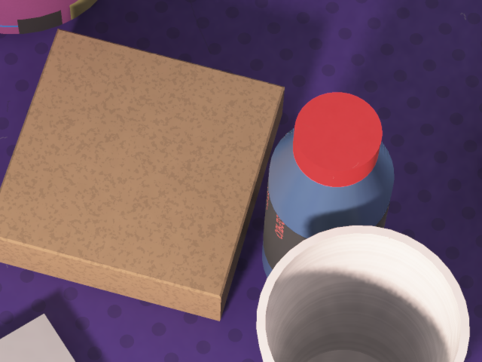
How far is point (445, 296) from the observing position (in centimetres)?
68.8

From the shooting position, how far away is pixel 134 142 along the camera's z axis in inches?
30.49

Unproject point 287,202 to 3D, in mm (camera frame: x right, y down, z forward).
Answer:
(16, 8, 705)

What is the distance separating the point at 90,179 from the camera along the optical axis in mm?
767

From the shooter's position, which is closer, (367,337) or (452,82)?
(367,337)

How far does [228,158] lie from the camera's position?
2.534ft

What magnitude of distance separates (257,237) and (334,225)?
8.8cm

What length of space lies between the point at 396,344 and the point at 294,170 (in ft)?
0.291

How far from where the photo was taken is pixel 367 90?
81.5cm

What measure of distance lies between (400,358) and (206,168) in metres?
0.104

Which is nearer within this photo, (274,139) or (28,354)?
(28,354)

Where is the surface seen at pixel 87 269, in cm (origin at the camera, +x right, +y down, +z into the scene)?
(-5.8, 3.4, 76.0)

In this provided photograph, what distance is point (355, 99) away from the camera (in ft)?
2.257

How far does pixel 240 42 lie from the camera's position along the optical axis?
82.3 centimetres

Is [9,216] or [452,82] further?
[452,82]

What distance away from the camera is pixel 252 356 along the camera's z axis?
30.16 inches

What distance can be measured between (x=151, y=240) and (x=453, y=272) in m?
0.121

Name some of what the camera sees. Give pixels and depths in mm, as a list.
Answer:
- box [138,173]: 769 mm
